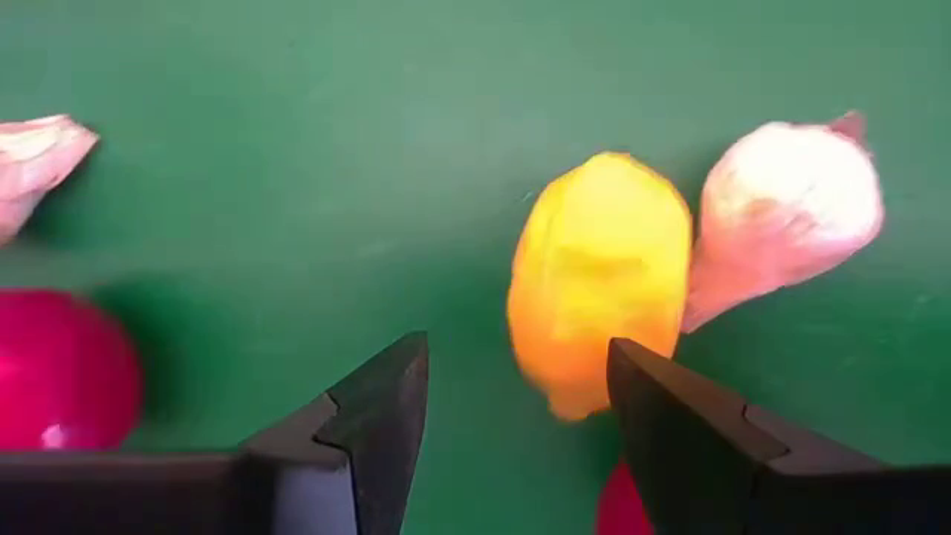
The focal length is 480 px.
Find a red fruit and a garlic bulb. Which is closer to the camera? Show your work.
Red fruit: pixel (70, 387), depth ≈ 14.1 cm
Garlic bulb: pixel (791, 201), depth ≈ 11.2 cm
Compare the depths: 11.2 < 14.1
Closer to the camera: garlic bulb
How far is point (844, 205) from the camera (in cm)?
10.8
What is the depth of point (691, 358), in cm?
15.3
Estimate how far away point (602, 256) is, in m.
0.11
